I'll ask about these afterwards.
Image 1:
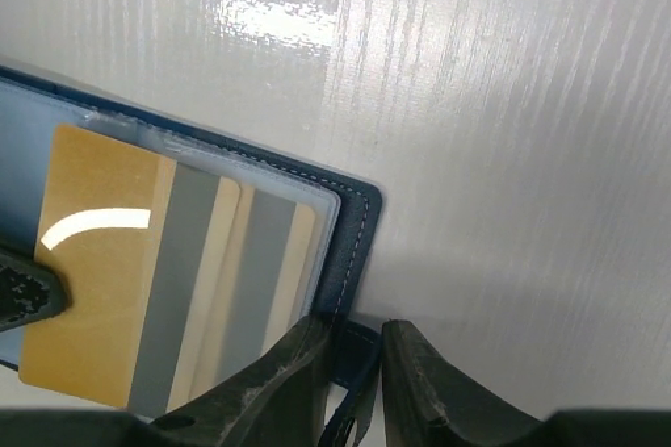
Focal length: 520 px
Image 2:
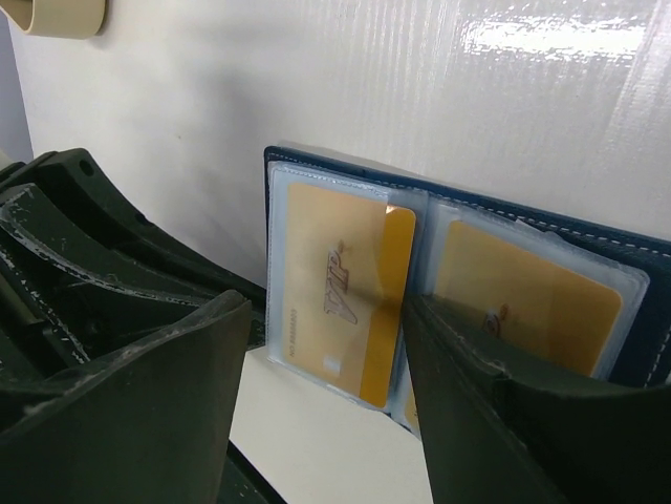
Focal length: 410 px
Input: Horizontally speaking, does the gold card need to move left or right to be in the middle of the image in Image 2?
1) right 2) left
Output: 2
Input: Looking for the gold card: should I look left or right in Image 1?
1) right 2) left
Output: 2
